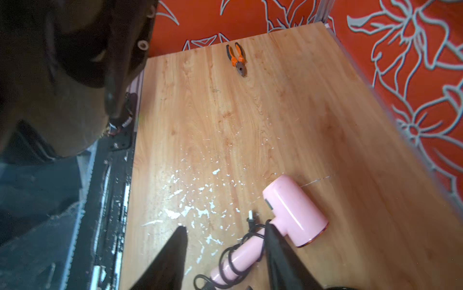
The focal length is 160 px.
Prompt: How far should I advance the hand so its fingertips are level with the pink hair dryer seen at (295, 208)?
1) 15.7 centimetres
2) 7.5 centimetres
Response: 1

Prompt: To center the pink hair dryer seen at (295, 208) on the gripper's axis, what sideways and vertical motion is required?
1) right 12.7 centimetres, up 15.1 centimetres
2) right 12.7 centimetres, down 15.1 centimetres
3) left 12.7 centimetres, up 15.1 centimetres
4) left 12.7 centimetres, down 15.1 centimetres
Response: 2

